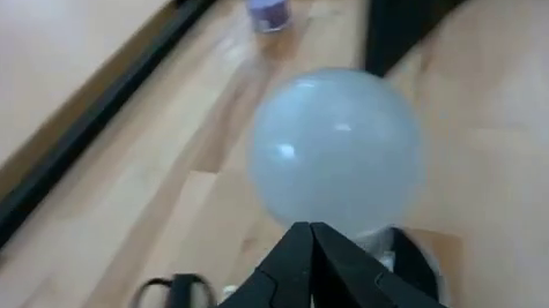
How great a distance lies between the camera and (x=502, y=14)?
1.254ft

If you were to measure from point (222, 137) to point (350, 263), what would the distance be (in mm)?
270

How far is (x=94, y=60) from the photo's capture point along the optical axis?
0.471 m

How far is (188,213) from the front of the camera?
0.931ft

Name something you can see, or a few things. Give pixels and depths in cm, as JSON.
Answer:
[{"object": "small purple cup", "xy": [269, 4], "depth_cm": 43.0}]

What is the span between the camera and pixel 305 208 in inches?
4.76

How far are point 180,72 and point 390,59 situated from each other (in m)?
0.319

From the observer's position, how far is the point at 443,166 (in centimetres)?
26.8

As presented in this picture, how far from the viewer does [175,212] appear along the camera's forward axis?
11.32 inches

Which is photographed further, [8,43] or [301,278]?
[8,43]

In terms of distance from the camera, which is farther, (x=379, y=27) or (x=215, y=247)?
(x=215, y=247)

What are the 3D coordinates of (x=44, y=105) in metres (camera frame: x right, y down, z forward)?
(-0.258, -0.054, 0.420)

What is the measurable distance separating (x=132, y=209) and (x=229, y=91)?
0.152 meters

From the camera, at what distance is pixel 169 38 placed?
462mm

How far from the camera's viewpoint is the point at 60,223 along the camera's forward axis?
30.3cm

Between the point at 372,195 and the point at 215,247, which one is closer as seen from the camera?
the point at 372,195

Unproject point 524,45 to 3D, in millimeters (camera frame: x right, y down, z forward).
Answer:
(228, -99, 343)

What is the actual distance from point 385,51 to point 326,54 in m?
0.252
